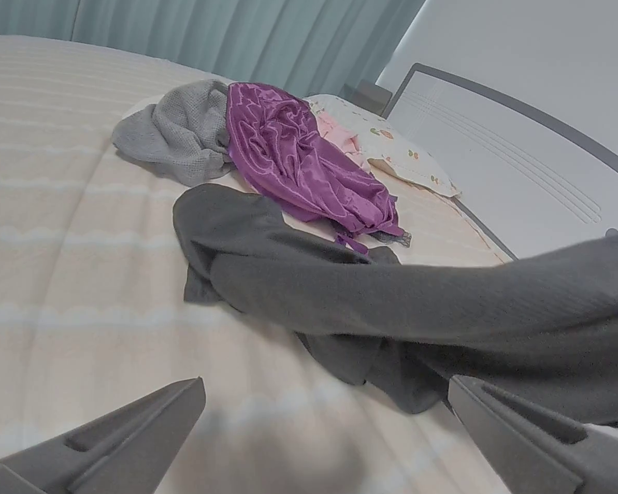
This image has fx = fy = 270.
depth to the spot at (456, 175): 91.5 cm
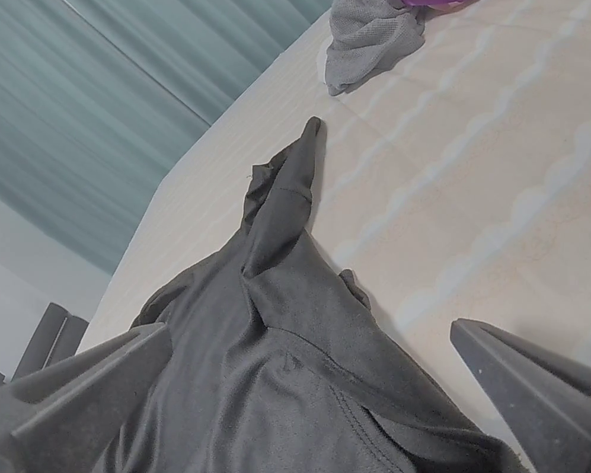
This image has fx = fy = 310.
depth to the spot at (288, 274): 24.3 cm
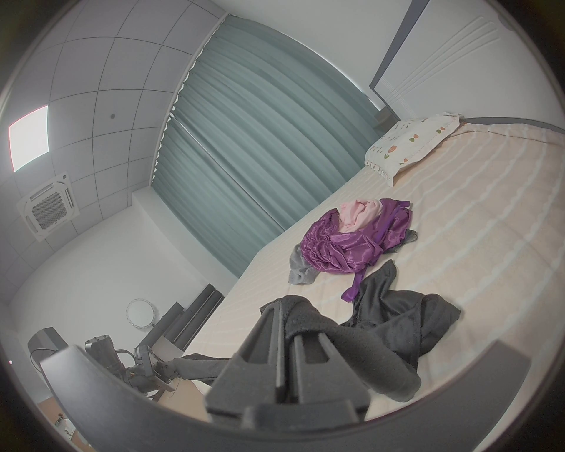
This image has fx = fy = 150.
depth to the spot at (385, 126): 102.0 cm
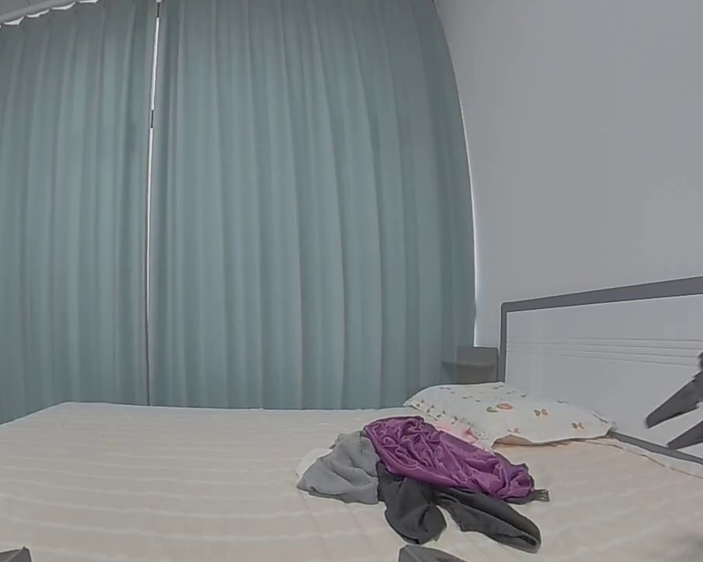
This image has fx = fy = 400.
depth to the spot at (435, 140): 226.4 cm
